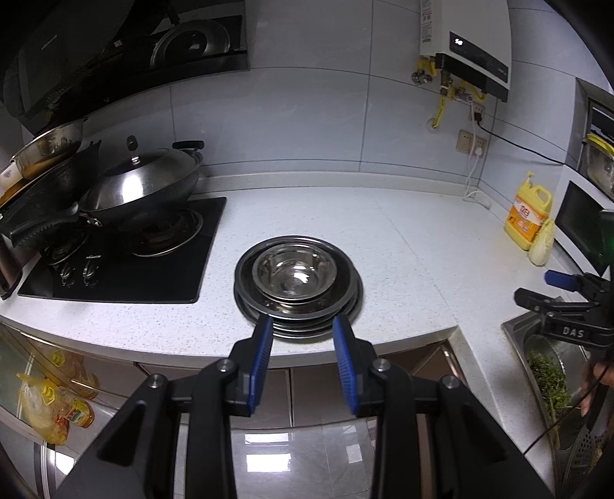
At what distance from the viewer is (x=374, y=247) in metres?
0.489

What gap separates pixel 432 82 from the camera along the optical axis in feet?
1.706

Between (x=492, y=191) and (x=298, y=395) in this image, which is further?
(x=492, y=191)

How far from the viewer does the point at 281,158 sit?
2.200 ft

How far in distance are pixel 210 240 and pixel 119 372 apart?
14.05 inches

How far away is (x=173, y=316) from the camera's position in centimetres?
32.9

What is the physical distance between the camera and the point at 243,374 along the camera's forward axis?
0.239 feet

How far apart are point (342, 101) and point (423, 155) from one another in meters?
0.346

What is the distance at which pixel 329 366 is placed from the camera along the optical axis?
371mm

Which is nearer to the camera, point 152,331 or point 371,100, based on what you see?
point 152,331

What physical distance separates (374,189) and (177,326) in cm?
68.2

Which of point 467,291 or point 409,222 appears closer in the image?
point 467,291

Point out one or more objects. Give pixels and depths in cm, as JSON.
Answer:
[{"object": "steel bowl", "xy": [294, 273], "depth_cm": 39.5}, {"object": "black gas hob", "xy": [127, 269], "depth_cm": 39.8}, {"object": "lidded wok", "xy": [142, 188], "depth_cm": 33.7}]

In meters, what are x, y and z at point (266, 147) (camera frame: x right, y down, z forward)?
(-0.113, -0.331, 0.641)

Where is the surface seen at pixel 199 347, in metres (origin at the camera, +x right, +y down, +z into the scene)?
(-0.148, 0.126, 0.292)

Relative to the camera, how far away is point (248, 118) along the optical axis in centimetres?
57.6

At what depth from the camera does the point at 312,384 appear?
1.398ft

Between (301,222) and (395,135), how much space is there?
44.7cm
